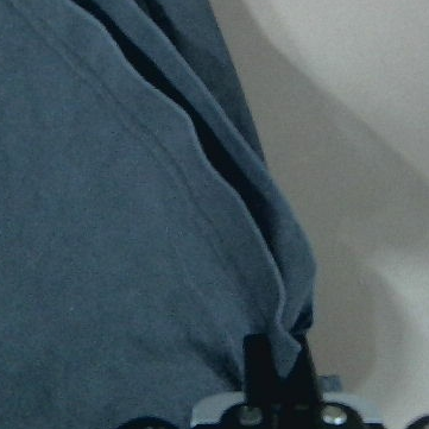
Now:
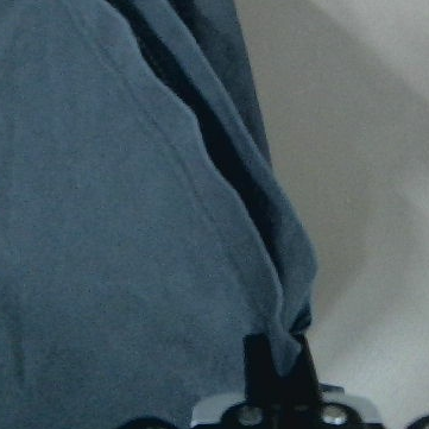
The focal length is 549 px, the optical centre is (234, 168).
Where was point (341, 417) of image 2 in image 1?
on the gripper
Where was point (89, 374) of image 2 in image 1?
out of view
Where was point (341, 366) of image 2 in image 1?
out of view
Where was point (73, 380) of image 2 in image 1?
out of view
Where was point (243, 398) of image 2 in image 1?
on the gripper
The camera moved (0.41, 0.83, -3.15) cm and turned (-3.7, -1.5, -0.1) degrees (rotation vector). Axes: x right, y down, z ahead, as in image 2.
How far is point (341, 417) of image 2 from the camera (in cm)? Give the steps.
Same point in image 1: it moves with the camera, so can't triangulate
Depth ≈ 10.5 cm
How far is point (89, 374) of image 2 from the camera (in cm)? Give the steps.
Same point in image 1: out of view, so can't triangulate
Depth ≈ 19.6 cm
